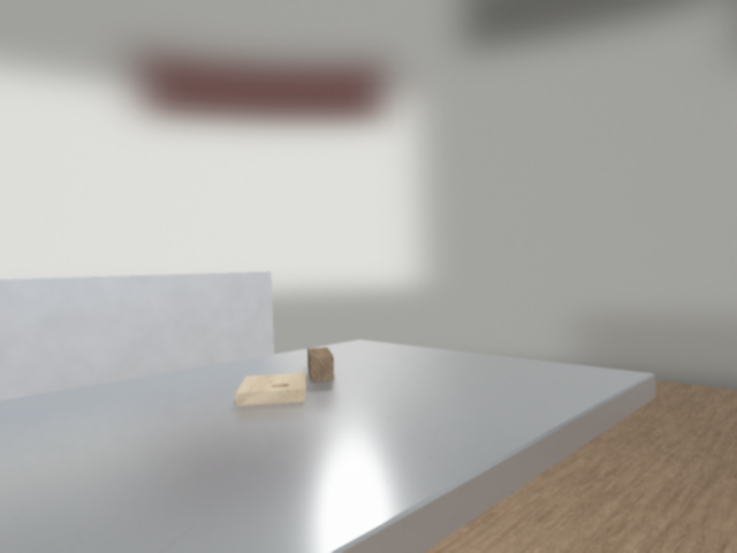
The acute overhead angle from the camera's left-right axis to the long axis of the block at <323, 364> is 79°.
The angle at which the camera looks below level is 1°.
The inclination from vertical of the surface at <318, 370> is 0°.
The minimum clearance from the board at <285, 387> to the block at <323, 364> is 8 millimetres.
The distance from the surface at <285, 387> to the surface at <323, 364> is 87 millimetres.
